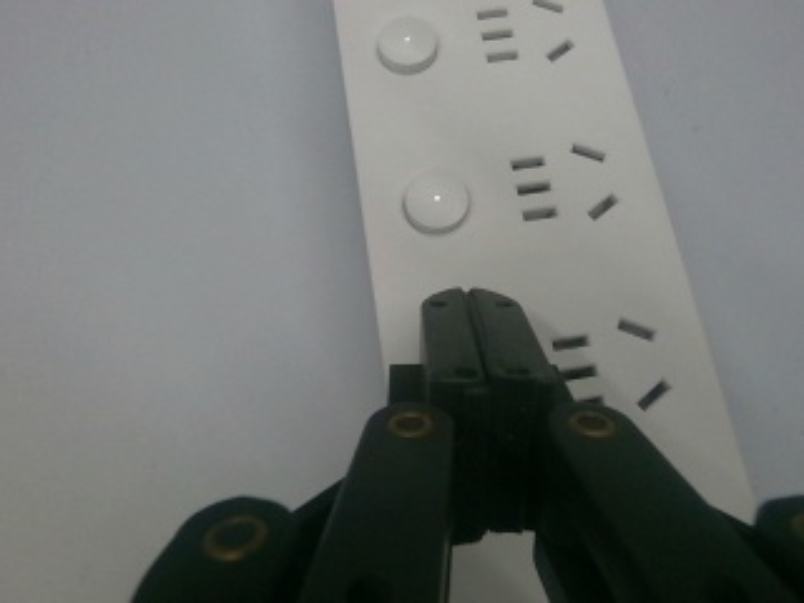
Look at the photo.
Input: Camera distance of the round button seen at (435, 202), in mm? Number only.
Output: 118
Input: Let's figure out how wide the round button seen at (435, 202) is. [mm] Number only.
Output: 14
